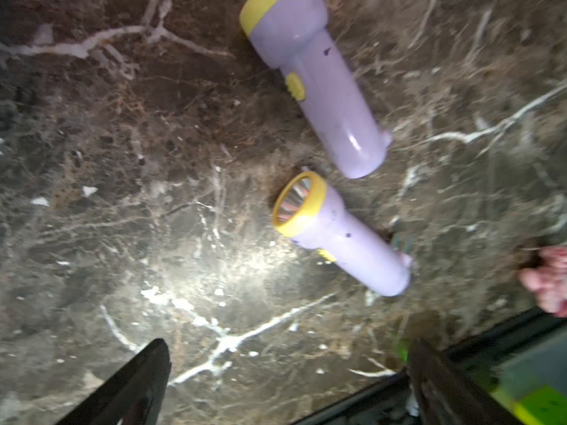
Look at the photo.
The pink toy is on the left or the right of the end effector?
Confirmed: right.
Along the line the hand is pointing, how far ahead of the fingertips does the pink toy lie? (in mm)
130 millimetres ahead.
